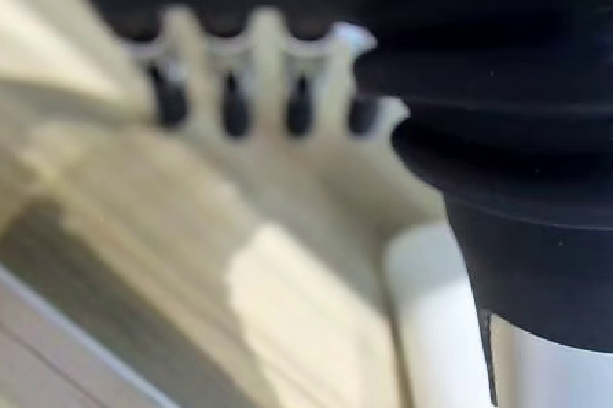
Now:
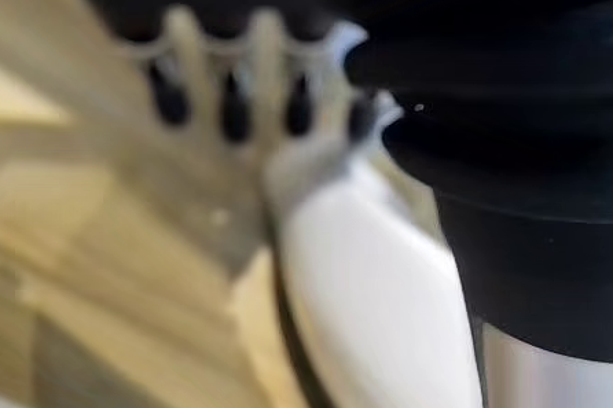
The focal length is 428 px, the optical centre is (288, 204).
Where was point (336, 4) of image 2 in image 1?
on the gripper
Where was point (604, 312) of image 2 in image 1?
on the gripper
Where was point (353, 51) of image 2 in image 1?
on the gripper
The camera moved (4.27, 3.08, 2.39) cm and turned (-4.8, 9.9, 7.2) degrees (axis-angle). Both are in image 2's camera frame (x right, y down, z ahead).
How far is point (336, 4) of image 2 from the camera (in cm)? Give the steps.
Same point in image 1: it moves with the camera, so can't triangulate
Depth by eye ≈ 7.6 cm
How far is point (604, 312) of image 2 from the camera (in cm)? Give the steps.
Same point in image 1: it moves with the camera, so can't triangulate
Depth by eye ≈ 7.7 cm
